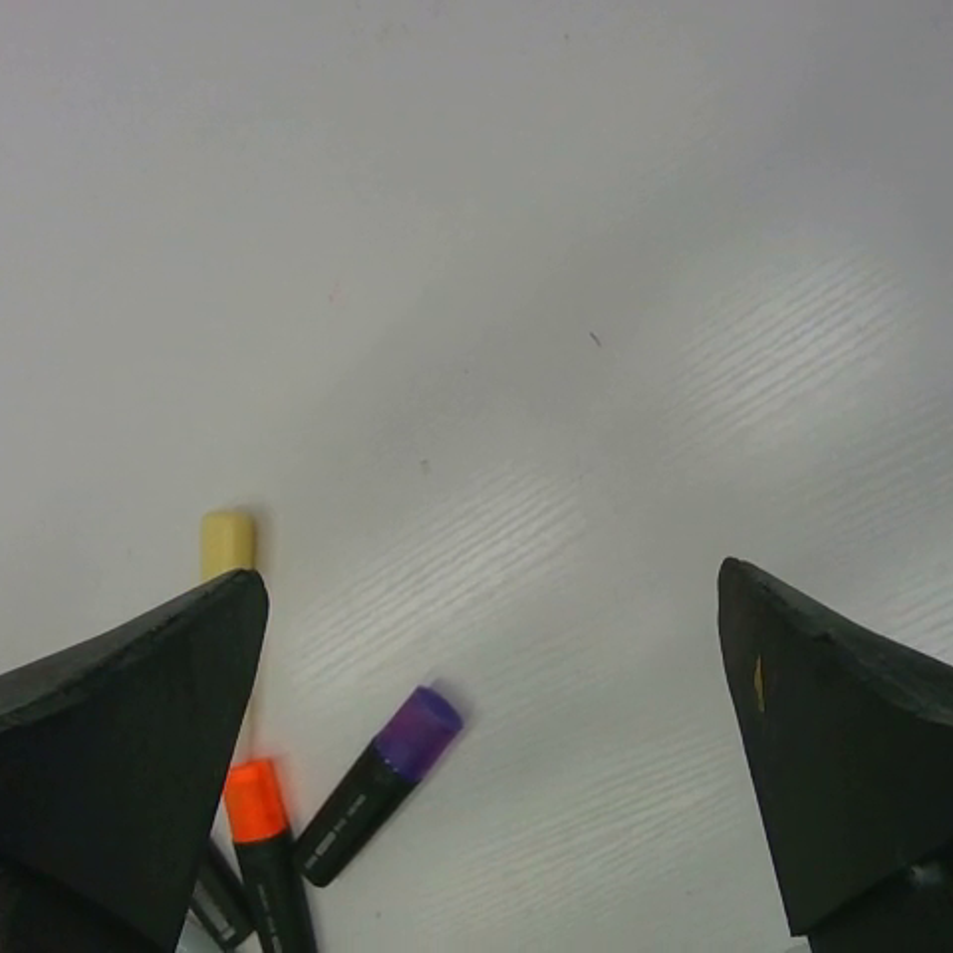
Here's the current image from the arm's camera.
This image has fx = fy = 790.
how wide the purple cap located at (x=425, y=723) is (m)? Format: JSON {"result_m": 0.035}
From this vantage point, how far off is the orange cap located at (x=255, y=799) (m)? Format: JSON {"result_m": 0.354}
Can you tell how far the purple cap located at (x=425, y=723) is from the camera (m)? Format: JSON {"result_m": 0.326}
